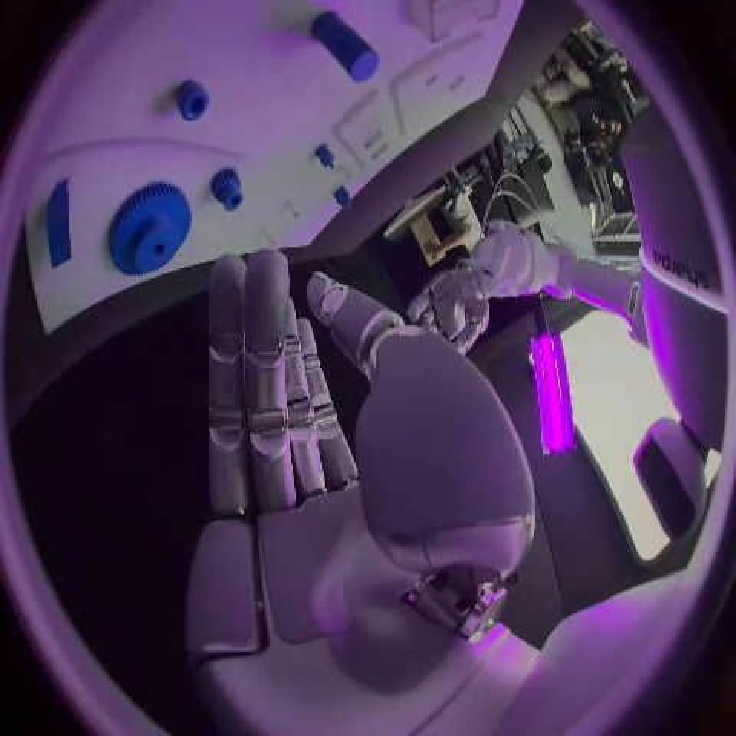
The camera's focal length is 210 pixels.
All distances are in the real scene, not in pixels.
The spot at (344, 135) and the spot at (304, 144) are 47 millimeters apart.
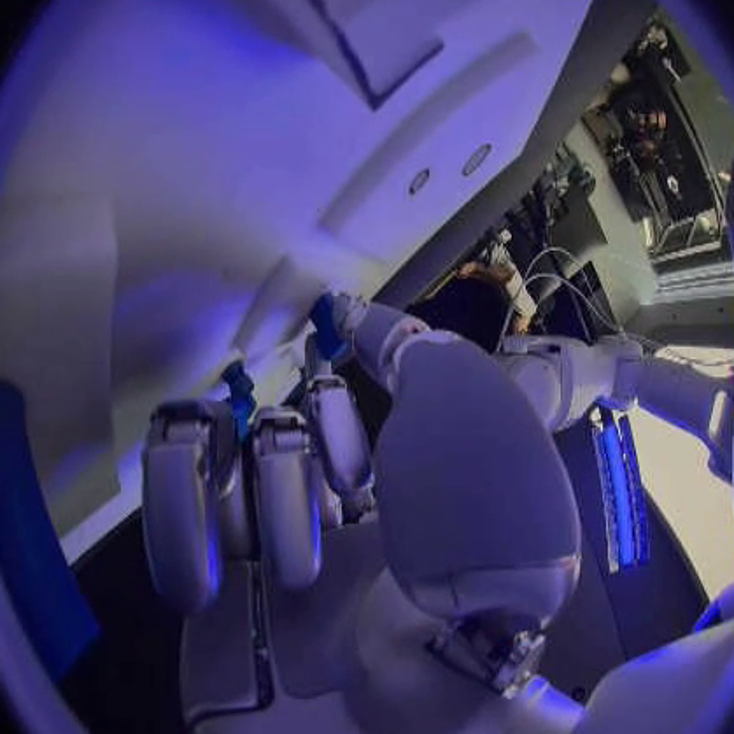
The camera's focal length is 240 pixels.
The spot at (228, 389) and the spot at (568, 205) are 1600 millimeters apart.
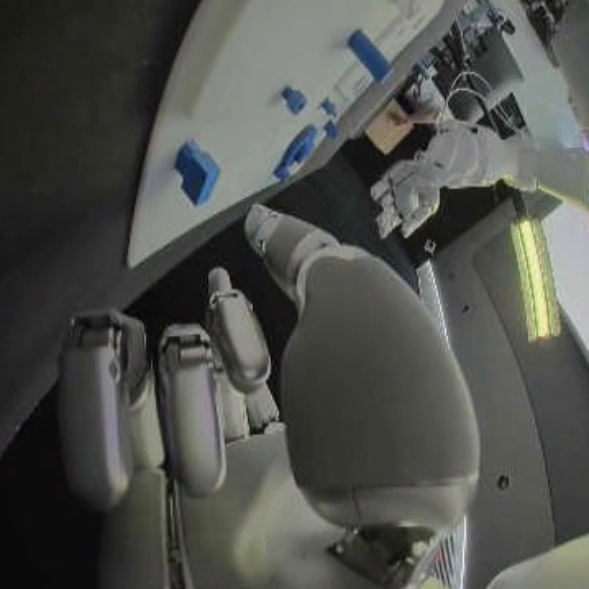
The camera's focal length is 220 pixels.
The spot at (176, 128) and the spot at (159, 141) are 10 millimeters apart.
